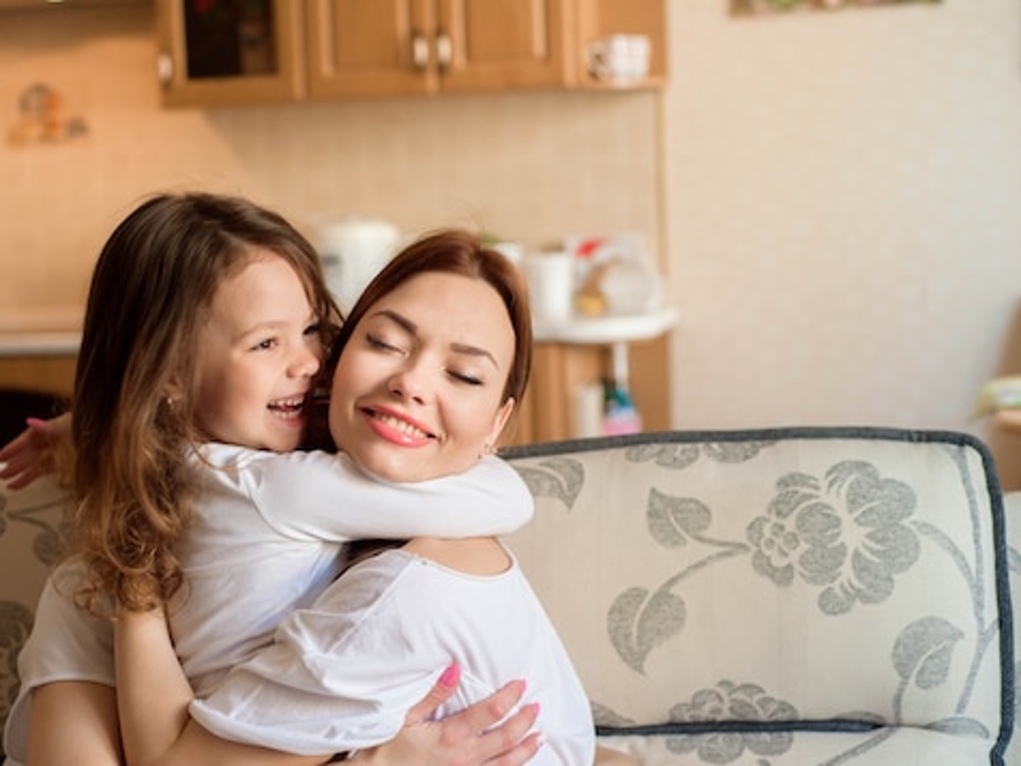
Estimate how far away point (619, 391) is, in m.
4.367
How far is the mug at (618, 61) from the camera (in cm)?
432.4
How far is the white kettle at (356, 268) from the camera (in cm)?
436.3
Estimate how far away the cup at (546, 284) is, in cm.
427.0
